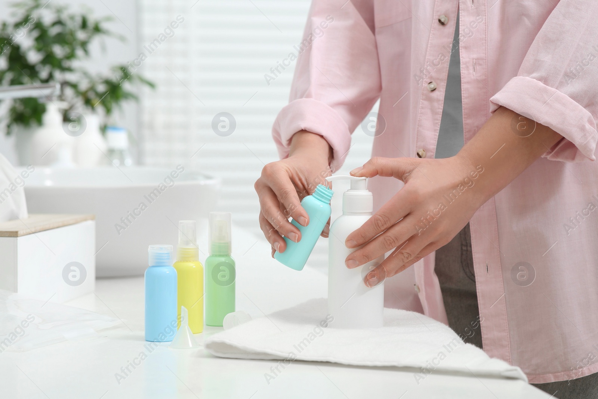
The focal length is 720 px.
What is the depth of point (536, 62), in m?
0.867
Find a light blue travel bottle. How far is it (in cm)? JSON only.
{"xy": [161, 295], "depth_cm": 83.6}
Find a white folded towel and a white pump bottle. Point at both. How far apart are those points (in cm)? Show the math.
White folded towel: pixel (357, 344), depth ≈ 76.1 cm
White pump bottle: pixel (351, 281), depth ≈ 81.3 cm
Gap in the image plane ≈ 6.1 cm
Depth gap = 81.3 - 76.1 = 5.2 cm
Distance = sqrt(gap in the image plane^2 + depth gap^2) = sqrt(6.1^2 + 5.2^2) = 8.0 cm
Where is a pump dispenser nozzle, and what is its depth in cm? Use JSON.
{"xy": [355, 195], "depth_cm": 82.0}
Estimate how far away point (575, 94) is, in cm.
85.3
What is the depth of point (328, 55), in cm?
112.9
